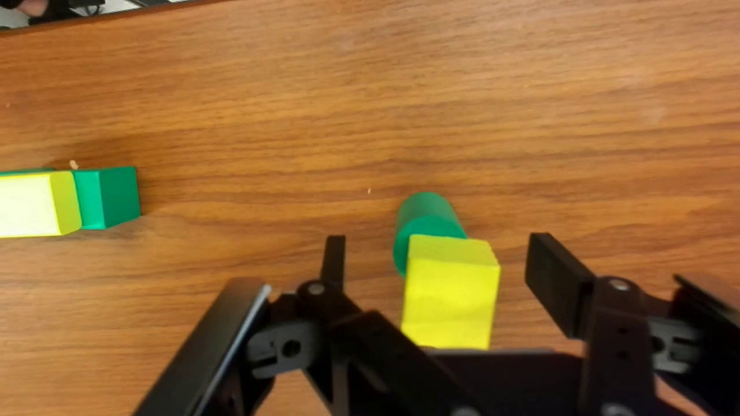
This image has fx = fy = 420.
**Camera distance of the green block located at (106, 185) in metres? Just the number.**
0.212

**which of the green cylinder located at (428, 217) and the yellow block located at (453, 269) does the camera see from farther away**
green cylinder

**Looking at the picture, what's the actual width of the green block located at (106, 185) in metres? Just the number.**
0.030

